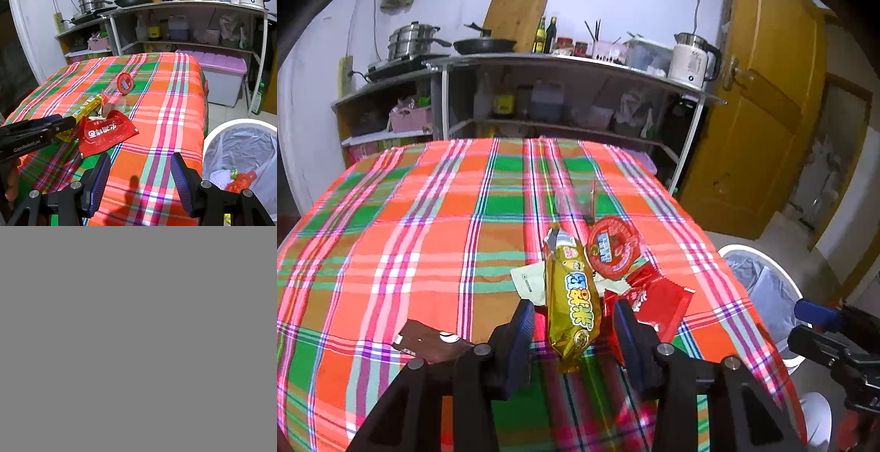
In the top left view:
Give me the direct distance from the yellow wrapper at pixel (88, 107) to the bin at pixel (258, 169). 0.417 meters.
quick q: the point at (100, 221) farther from cam than the bin at pixel (258, 169)? No.
The red packet at pixel (104, 134) — depth? 0.234 meters.
From where this photo was taken, how far away is the yellow wrapper at pixel (88, 107)? 0.254 meters.
